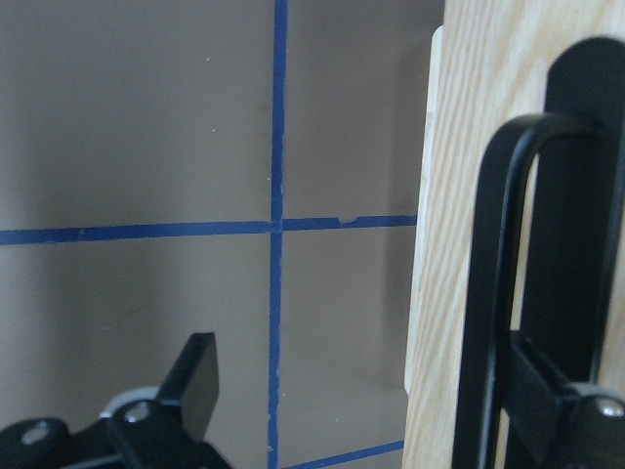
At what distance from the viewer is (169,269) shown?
0.348 metres

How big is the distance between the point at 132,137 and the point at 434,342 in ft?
0.788

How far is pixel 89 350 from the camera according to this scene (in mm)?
343

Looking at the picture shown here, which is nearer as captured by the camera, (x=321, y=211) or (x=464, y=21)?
(x=464, y=21)

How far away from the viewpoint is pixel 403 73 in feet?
1.231

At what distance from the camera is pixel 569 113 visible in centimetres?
13.8

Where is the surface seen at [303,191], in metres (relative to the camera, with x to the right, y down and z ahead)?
(-0.014, -0.033, 0.370)

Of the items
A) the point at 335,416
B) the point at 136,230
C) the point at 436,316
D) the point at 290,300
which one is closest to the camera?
the point at 436,316

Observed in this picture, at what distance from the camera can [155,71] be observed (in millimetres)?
312

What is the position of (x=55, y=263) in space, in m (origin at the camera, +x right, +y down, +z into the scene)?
(-0.186, 0.021, 0.320)

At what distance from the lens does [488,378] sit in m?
0.131

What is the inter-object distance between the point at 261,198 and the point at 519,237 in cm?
25.7

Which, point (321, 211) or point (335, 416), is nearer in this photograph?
point (321, 211)

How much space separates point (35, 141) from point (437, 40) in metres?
0.307

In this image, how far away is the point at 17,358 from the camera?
1.071 feet

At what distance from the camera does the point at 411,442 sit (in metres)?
0.256

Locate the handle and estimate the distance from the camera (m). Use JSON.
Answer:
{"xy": [487, 293], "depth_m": 0.129}

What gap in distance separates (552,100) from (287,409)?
0.355 metres
